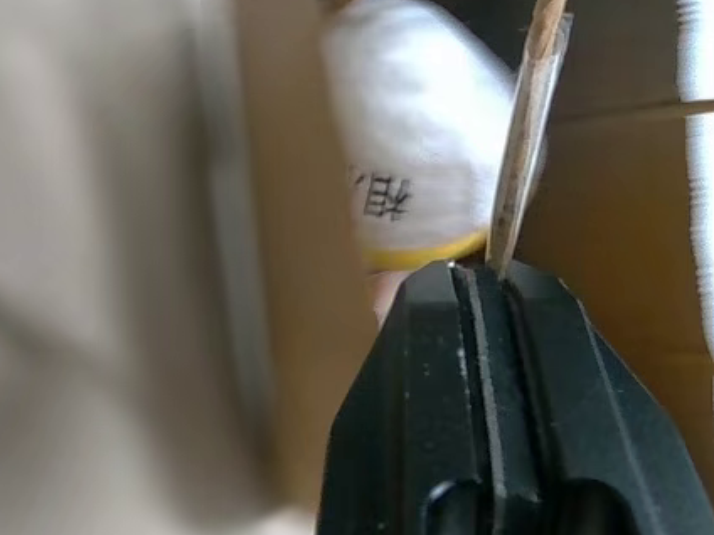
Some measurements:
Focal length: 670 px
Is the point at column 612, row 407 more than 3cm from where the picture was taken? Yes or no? yes
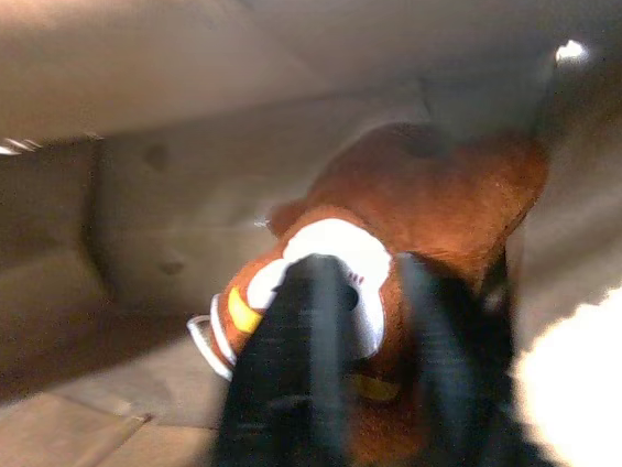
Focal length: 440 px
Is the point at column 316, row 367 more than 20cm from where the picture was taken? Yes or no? no
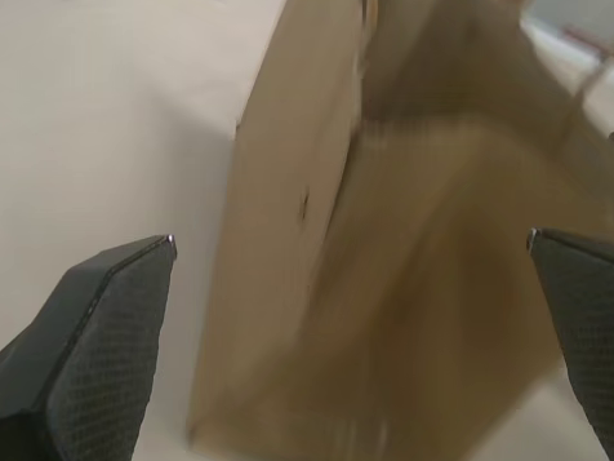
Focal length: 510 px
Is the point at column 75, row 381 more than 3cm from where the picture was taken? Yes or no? yes
